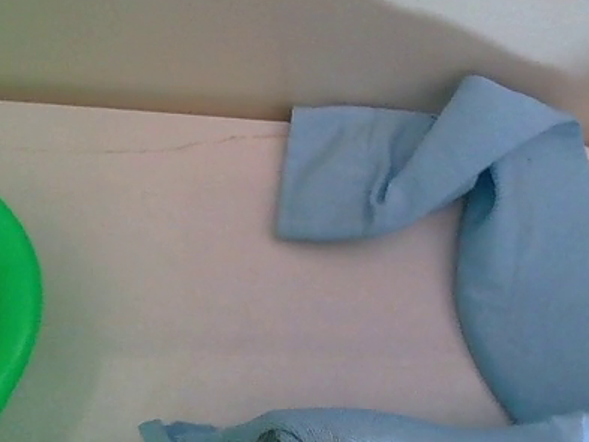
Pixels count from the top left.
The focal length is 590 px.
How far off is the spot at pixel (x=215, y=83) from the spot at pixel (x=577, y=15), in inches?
8.1 inches
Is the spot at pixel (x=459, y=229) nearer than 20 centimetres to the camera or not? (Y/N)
N
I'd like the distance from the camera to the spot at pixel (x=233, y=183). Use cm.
37.0 centimetres
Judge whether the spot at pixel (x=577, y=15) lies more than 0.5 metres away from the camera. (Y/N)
N
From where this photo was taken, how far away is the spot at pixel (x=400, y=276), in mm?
371 millimetres
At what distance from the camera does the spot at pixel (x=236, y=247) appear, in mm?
357 millimetres
